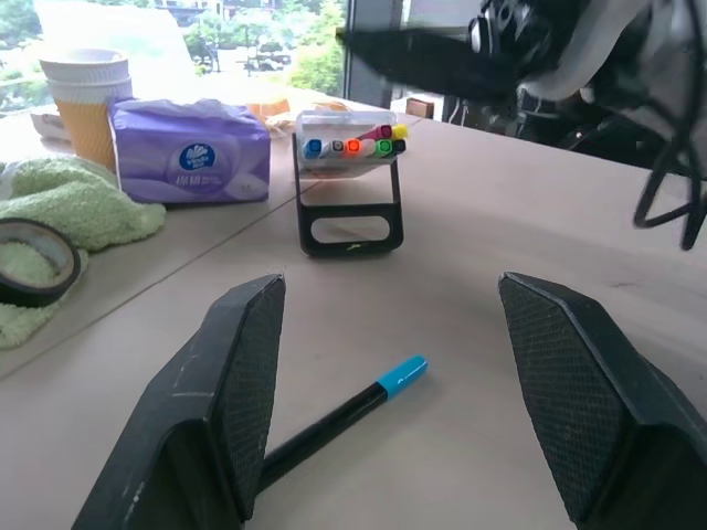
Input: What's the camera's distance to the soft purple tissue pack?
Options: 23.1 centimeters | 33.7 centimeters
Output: 33.7 centimeters
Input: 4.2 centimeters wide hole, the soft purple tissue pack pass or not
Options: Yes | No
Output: No
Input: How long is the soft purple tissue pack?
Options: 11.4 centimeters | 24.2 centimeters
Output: 11.4 centimeters
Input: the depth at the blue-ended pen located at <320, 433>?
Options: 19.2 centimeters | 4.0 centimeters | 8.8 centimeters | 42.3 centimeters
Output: 19.2 centimeters
